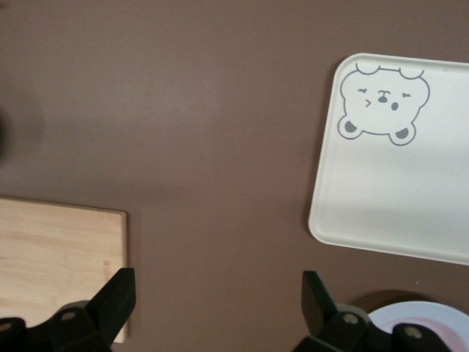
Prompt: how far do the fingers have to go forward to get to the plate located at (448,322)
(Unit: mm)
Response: 233 millimeters

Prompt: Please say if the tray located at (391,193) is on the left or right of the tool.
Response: right

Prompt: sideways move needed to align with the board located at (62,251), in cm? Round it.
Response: 28 centimeters to the left

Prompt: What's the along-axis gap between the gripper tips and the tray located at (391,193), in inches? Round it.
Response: 10 inches

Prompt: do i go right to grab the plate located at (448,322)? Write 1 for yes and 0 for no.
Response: 1

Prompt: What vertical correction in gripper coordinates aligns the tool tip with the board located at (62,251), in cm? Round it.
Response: 9 centimeters down

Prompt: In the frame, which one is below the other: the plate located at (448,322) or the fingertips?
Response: the plate located at (448,322)

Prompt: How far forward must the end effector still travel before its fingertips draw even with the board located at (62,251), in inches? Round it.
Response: 12 inches

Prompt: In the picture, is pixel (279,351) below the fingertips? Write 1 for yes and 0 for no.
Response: 1

